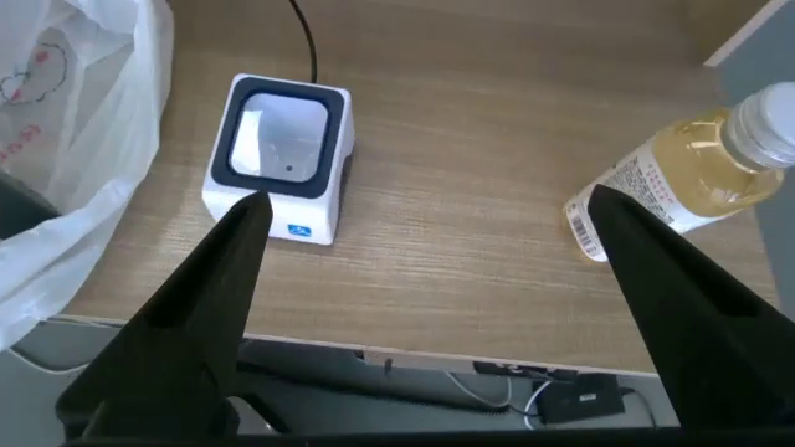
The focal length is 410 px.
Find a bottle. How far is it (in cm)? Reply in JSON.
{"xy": [704, 169], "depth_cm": 22.5}
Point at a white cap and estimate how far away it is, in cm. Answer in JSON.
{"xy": [760, 126], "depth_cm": 19.4}
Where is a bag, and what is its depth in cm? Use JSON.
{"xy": [87, 57], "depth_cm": 38.0}
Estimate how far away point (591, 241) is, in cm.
33.5
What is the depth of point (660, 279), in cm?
8.6
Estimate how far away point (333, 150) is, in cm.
30.2
